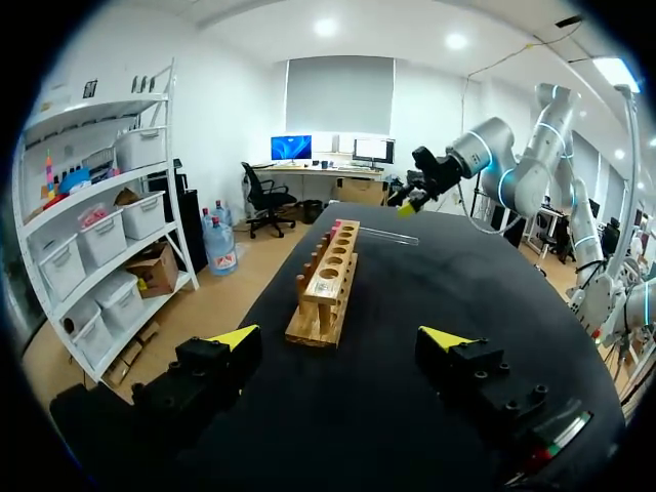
### please estimate depth for the point at <344, 170>
Options: 2.3 meters | 4.2 meters
2.3 meters

### What's the depth of the point at <299, 189> in this frame?
Options: 1.4 meters | 3.0 meters
3.0 meters

### how far is the rack at <328, 282> from the point at <479, 321> in real life
Options: 0.3 meters | 0.4 meters
0.3 meters

### the camera and the rack at <328, 282> less than 0.38 meters apart?
Options: Yes | No
Yes

### Which is the far one, the point at <296, 189> or the point at <345, 165>?
Options: the point at <345, 165> | the point at <296, 189>
the point at <296, 189>

